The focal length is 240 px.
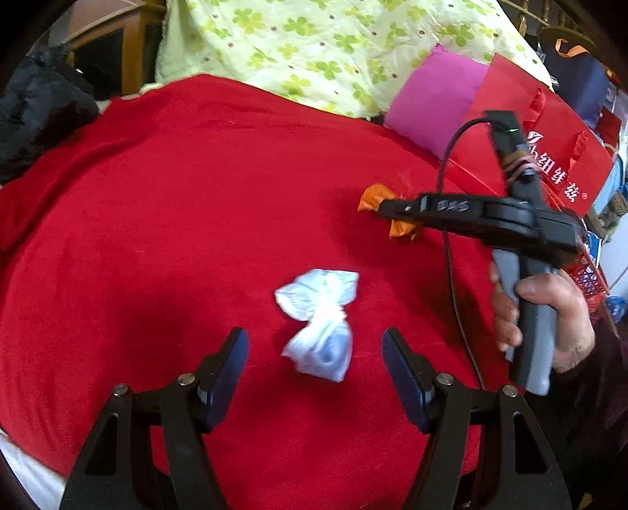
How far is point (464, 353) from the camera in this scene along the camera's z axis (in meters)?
0.18

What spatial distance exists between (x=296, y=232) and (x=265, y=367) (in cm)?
13.5

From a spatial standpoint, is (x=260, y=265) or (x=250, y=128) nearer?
(x=260, y=265)

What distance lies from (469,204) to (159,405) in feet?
0.64

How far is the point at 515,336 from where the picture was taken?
0.13 meters

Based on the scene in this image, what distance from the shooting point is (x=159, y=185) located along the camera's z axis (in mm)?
254

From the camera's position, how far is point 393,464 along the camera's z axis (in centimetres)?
12.1

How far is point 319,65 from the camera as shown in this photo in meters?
0.66

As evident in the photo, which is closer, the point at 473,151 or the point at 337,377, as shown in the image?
the point at 337,377

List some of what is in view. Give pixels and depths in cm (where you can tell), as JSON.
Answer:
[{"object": "white wrapper", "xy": [320, 320], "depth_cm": 15.8}, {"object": "black cable", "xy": [449, 262]}, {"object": "red paper bag", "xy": [550, 156]}, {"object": "red blanket", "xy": [165, 219], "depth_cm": 21.9}]

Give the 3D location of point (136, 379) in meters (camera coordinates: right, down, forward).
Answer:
(-0.126, 0.079, 0.124)

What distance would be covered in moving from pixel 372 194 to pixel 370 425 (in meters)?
0.22

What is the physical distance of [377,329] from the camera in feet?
0.60

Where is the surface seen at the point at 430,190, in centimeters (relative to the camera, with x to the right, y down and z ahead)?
(20.6, -13.9, 37.4)

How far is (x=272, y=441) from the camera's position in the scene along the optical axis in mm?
124

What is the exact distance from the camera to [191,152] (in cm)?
32.1

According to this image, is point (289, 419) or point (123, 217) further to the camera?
point (123, 217)

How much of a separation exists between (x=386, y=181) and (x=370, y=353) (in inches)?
11.24
